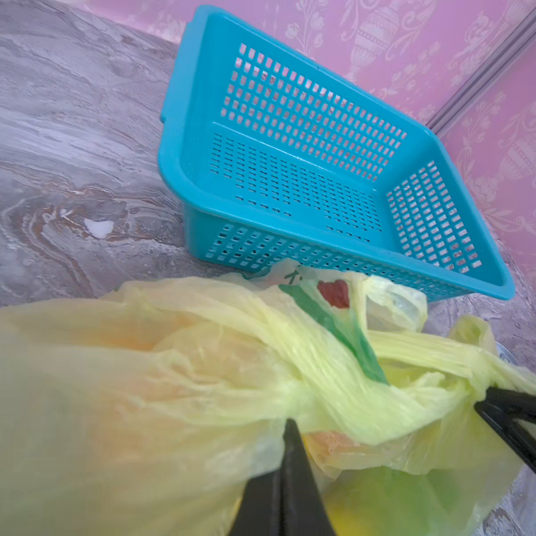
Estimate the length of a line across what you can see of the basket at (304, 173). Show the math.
Actual size ≈ 32.4 cm
Edge pixels: (163, 107), (500, 298)
Apparent size = √((500 − 163)² + (298 − 107)²) = 387 px
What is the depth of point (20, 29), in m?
0.32
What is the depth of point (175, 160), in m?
0.18
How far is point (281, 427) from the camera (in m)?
0.09
